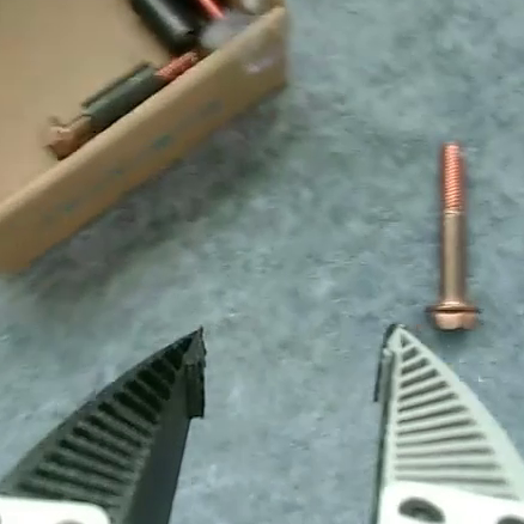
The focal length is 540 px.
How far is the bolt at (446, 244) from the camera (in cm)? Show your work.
Actual size ~ 6.3 cm
Edge pixels: (440, 173), (455, 329)
Size in pixels = sqrt((455 - 440)**2 + (329 - 173)**2) = 157 px
Depth = focal length * actual size / size in pixels = 540 * 6.3 / 157 = 21.7 cm
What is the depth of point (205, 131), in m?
0.229
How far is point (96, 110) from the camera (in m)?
0.227
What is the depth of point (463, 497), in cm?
7.6
